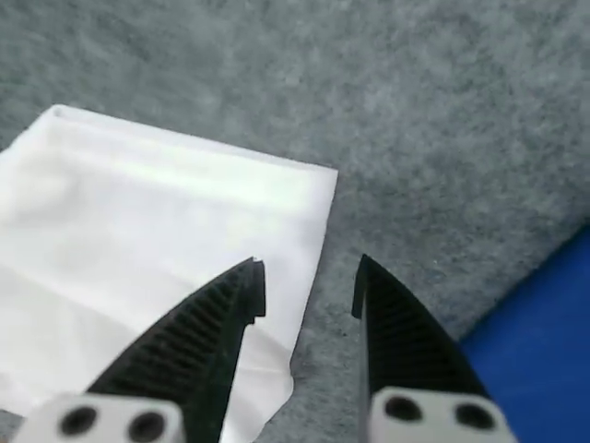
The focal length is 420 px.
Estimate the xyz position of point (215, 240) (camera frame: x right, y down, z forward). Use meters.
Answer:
(-0.027, 0.008, 0.149)

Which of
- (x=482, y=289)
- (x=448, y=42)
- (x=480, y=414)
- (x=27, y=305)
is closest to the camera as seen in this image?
(x=480, y=414)

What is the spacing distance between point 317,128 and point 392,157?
0.080ft

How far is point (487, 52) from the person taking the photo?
0.360ft

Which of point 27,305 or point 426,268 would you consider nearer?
point 426,268

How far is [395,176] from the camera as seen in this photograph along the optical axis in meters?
0.13

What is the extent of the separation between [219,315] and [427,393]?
51mm

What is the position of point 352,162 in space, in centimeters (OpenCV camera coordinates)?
(1.9, -1.7, 13.0)

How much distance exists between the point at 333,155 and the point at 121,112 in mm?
66

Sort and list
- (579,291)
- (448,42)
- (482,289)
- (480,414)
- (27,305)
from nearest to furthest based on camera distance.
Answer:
(480,414) < (448,42) < (579,291) < (482,289) < (27,305)

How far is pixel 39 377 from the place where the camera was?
0.674 feet

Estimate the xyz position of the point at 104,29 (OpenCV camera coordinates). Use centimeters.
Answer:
(-5.1, -5.1, 11.5)

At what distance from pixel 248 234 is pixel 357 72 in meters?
0.07

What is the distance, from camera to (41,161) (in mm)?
139

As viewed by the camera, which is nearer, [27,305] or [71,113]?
[71,113]

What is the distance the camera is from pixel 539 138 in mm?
121

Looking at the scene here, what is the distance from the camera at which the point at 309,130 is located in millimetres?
126

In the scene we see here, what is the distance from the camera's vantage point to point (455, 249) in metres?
0.14

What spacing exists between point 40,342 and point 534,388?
0.673ft

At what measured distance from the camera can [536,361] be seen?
143 millimetres

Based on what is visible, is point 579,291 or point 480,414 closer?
point 480,414

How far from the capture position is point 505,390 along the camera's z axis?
149 millimetres

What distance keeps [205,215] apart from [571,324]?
125 mm
